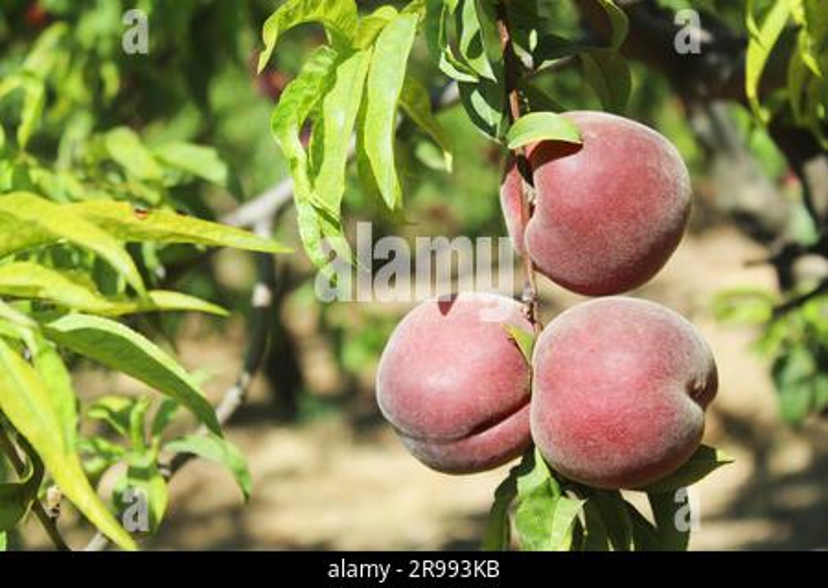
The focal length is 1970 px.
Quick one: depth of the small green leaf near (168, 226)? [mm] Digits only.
700
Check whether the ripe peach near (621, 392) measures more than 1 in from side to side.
Yes.
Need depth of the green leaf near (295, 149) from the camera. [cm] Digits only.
72.2
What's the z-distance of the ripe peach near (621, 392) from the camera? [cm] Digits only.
74.2
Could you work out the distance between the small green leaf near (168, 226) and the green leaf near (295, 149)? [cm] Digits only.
5.7
